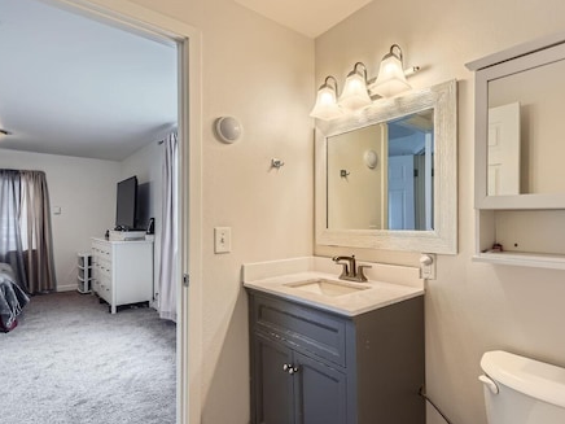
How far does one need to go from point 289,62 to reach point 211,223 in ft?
3.43

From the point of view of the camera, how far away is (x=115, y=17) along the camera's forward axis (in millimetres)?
1534

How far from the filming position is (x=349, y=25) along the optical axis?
1.89 m

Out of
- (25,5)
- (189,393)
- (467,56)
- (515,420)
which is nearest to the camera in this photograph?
(515,420)

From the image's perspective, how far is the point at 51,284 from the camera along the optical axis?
243 inches

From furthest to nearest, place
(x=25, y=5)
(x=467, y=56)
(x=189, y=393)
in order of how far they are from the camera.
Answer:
(x=25, y=5), (x=189, y=393), (x=467, y=56)

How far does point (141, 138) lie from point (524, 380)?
505 centimetres

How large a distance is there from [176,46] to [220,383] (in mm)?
1636

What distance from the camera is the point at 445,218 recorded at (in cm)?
138

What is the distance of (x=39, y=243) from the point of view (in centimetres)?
609

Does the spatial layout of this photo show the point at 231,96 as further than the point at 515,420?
Yes

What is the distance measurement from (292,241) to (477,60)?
128 cm

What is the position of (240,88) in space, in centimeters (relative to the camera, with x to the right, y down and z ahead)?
(-20, -63, 182)

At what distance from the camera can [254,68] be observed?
6.17 ft

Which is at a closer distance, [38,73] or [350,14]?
[350,14]

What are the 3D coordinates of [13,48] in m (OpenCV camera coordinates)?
(-1.72, -1.06, 2.53)

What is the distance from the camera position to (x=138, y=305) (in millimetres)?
4990

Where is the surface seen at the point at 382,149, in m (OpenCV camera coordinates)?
(0.53, -0.32, 1.71)

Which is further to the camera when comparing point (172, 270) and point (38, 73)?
point (172, 270)

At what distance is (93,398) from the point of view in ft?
8.01

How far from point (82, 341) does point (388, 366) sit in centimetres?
341

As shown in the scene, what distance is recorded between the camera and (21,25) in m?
2.23

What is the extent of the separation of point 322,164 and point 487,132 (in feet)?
3.31
